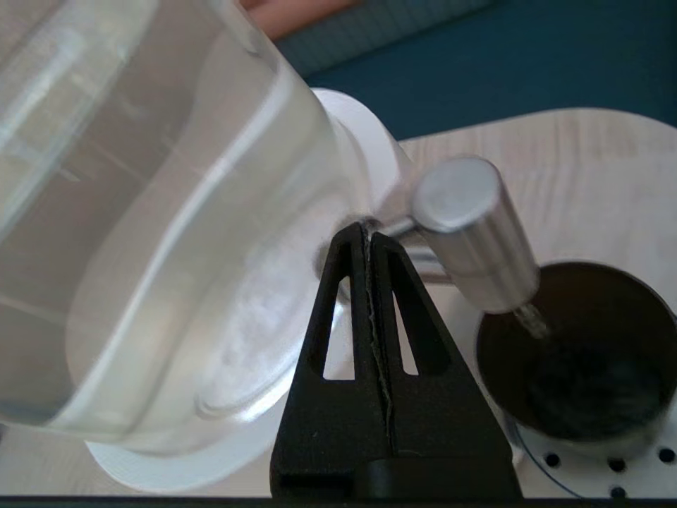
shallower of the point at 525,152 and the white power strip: White power strip not visible.
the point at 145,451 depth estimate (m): 0.17
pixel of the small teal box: Not in view.
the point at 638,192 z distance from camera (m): 0.36
